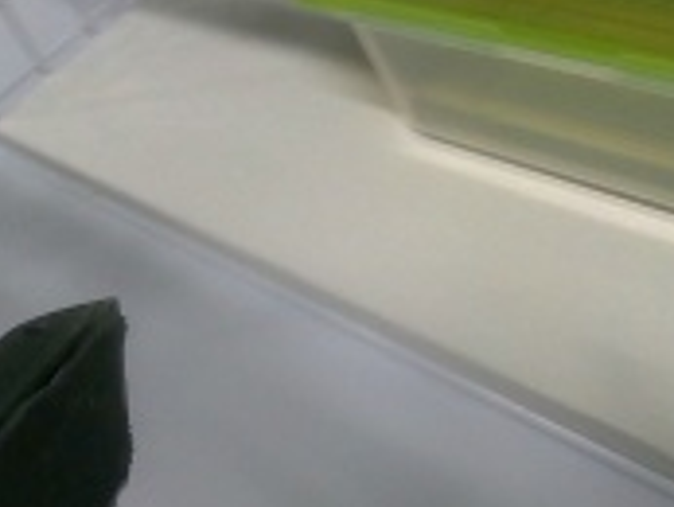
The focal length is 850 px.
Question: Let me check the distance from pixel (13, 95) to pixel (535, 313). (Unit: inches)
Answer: 8.3 in

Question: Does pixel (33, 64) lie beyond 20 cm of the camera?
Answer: Yes

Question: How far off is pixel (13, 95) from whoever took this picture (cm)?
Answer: 30.9 cm

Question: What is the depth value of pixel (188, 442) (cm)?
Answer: 20.7 cm

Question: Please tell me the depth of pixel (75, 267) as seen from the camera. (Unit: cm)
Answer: 26.2 cm

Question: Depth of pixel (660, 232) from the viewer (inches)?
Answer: 7.7 in

